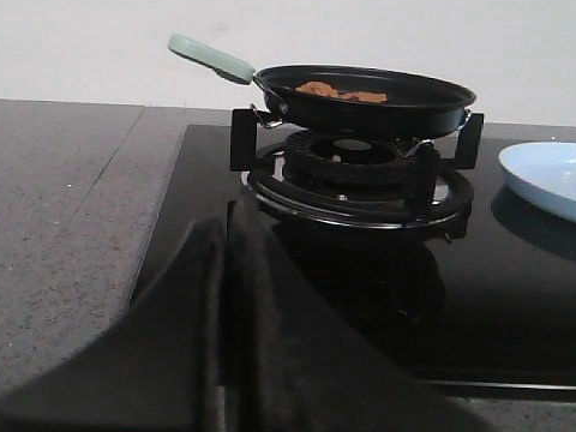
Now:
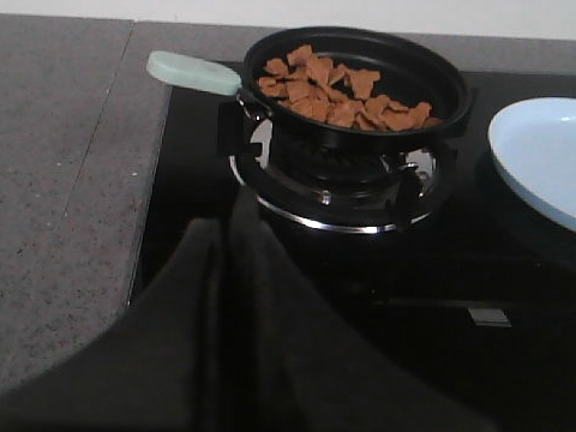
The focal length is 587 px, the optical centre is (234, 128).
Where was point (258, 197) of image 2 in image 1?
[269, 200]
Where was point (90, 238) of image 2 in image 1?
[99, 232]
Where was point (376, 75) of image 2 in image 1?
[384, 96]
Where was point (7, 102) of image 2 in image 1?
[20, 148]
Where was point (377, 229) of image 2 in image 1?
[397, 226]
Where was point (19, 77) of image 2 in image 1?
[33, 135]
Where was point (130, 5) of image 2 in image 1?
[142, 92]
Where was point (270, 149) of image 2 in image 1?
[283, 166]
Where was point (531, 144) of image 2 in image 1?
[542, 175]
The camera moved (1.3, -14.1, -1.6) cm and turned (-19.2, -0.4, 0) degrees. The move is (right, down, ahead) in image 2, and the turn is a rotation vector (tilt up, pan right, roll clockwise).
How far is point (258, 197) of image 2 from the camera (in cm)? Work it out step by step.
Same point in image 1: (269, 200)
Lens distortion: small
Without the rotation = (269, 200) rotated by (19.2, 0.4, 0) degrees = (274, 1)
Shift in y = 1 - 197 = -196 px
Pixels from centre = 1 - 128 = -127 px
Depth = (focal length * move down - pixels from centre * move ahead) / shift = (587 * (-14.1) - (-127) * (-1.6)) / (-196) = (-8276.7 - 203.2) / (-196) = -8479.9 / (-196) = 43.3 cm
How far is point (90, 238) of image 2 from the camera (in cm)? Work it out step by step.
Same point in image 1: (99, 232)
Lens distortion: small
Without the rotation = (99, 232) rotated by (19.2, 0.4, 0) degrees = (104, 33)
Shift in y = 33 - 238 = -205 px
Pixels from centre = 33 - 128 = -95 px
Depth = (focal length * move down - pixels from centre * move ahead) / shift = (587 * (-14.1) - (-95) * (-1.6)) / (-205) = (-8276.7 - 152) / (-205) = -8428.7 / (-205) = 41.1 cm
